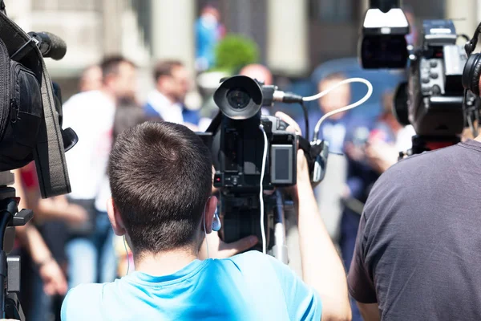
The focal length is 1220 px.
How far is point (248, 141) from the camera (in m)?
3.93
